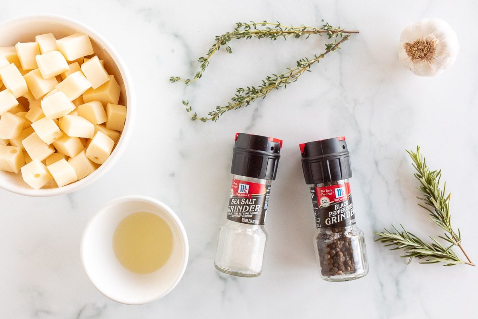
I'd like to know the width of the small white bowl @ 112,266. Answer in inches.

Close to 3.7 inches.

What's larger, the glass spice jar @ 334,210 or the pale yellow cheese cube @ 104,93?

The glass spice jar, by longest dimension.

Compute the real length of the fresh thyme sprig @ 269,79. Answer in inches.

Roughly 6.8 inches at its longest.

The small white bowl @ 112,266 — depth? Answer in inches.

Maybe 18.9 inches.

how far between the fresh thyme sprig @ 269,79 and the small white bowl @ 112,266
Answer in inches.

About 8.8 inches.

